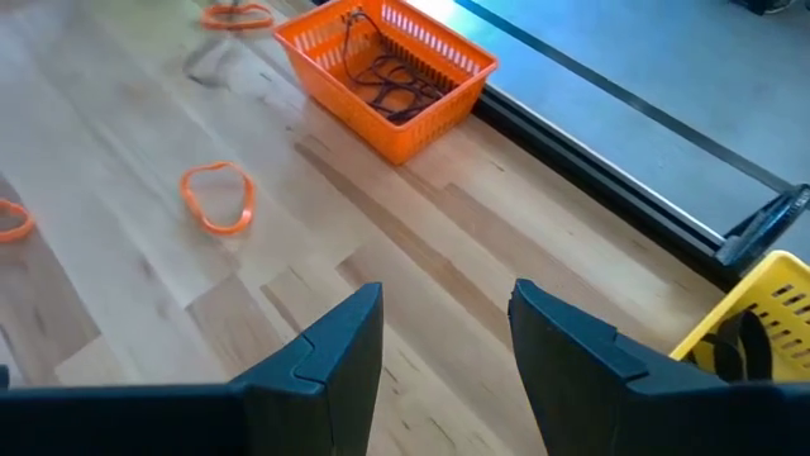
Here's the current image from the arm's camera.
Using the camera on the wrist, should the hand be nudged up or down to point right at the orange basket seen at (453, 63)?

up

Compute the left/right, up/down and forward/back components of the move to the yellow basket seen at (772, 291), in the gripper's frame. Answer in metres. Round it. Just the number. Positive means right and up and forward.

[0.21, -0.07, 0.12]

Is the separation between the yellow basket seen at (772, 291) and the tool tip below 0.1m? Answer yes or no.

No.

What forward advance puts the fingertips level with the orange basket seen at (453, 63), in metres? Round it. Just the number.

0.28

